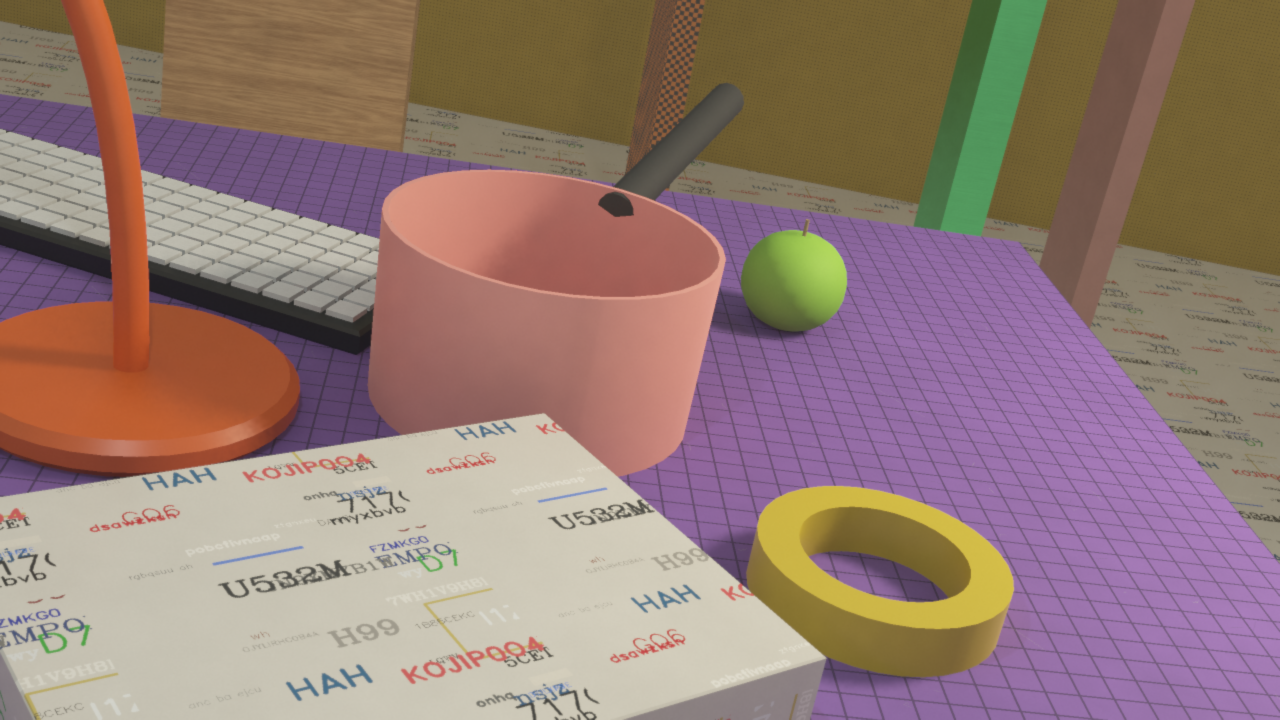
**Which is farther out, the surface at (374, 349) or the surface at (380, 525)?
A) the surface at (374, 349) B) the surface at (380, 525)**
A) the surface at (374, 349)

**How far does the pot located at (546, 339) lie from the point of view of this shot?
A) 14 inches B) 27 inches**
B) 27 inches

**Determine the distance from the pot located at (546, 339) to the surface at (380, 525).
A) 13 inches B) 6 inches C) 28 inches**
B) 6 inches

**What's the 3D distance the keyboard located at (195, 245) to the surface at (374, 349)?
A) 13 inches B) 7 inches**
B) 7 inches

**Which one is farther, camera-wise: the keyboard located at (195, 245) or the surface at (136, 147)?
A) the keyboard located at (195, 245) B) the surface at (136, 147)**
A) the keyboard located at (195, 245)

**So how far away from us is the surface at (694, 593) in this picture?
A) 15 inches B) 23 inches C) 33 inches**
B) 23 inches

